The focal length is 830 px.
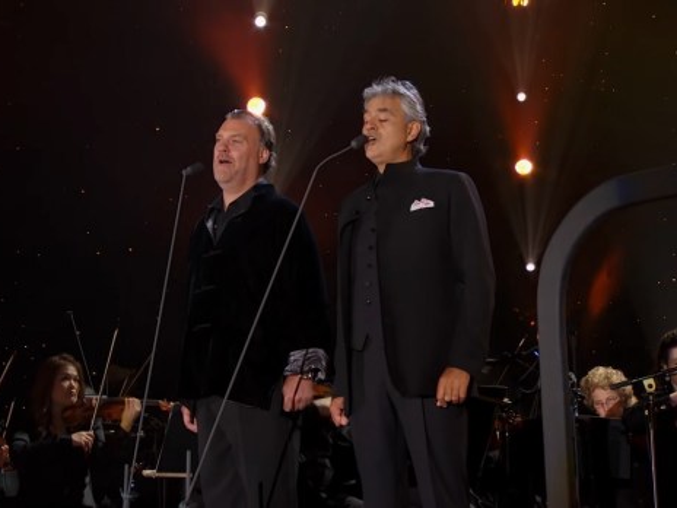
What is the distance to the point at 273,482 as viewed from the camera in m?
2.29

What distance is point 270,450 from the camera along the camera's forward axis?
2302 millimetres

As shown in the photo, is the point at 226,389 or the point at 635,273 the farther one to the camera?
the point at 635,273

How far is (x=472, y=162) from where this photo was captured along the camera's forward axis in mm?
6681

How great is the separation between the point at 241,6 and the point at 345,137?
1.24 m

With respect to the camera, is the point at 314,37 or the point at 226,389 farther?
the point at 314,37

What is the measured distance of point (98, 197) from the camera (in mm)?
5372

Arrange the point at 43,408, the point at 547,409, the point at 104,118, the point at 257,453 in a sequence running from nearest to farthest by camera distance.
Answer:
the point at 547,409, the point at 257,453, the point at 43,408, the point at 104,118

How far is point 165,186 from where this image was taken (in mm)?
5641

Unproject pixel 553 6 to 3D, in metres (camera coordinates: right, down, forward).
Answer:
(1.55, -1.79, 6.05)

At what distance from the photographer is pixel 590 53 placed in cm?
586

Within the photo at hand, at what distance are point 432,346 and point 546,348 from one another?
1.17 meters

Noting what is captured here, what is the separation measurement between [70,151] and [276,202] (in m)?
2.98

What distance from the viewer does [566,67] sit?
19.9 feet

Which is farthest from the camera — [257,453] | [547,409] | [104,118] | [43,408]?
[104,118]

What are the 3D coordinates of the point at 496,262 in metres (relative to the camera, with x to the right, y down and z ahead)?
(1.32, 0.07, 7.00)

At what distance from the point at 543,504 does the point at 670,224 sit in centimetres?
212

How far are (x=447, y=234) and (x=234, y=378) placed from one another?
0.70 meters

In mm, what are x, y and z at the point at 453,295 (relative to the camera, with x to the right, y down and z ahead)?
(312, 113, 2273)

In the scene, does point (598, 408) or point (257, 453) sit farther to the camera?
point (598, 408)

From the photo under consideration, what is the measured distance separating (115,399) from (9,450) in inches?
27.9

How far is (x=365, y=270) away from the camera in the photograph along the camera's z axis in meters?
2.32

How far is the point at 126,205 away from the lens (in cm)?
551
